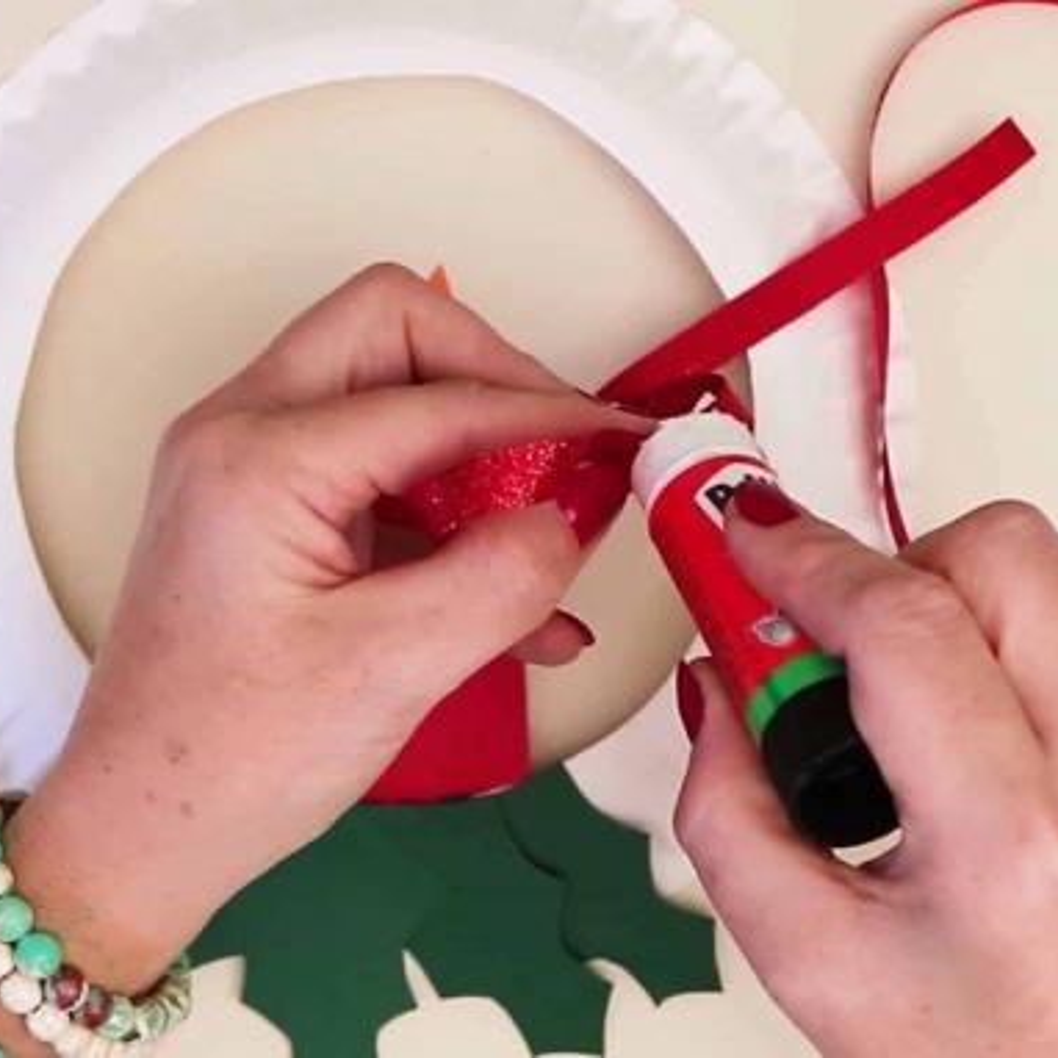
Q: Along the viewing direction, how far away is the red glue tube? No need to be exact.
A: Around 49 cm
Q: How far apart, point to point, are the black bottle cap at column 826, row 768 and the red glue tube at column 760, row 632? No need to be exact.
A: Around 3 cm
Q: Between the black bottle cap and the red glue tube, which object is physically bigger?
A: The red glue tube
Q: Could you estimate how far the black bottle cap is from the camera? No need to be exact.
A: Around 48 cm
